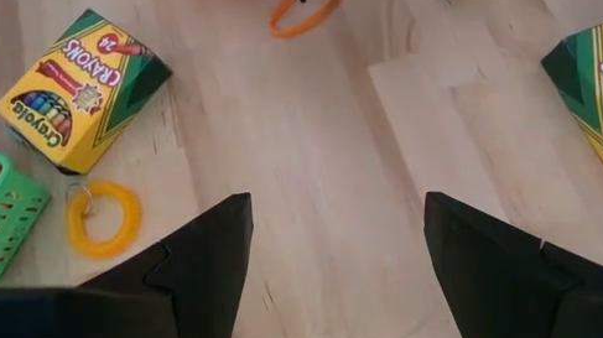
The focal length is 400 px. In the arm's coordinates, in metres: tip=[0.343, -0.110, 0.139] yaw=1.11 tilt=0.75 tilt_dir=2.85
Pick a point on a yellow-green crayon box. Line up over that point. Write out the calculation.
Yellow-green crayon box: at (76, 98)
Going straight down, the gripper lands at: (358, 264)
Offset right in the image ≈ -0.184 m
Offset up in the image ≈ 0.107 m
Image right, in the arm's axes = (cos(yaw), sin(yaw)) = (cos(1.11), sin(1.11)) = (0.445, 0.896)
Image up, in the arm's axes = (-sin(yaw), cos(yaw)) = (-0.896, 0.445)
Move = offset right * image right + offset up * image up = -0.184 * (0.445, 0.896) + 0.107 * (-0.896, 0.445) = (-0.178, -0.117) m
Goal = tip + move = (0.343, -0.110) + (-0.178, -0.117) = (0.165, -0.227) m
Distance to move = sqrt((-0.178)^2 + (-0.117)^2) = 0.213 m
Lined up before the move (within 0.02 m)? 0.213 >= 0.02, so no
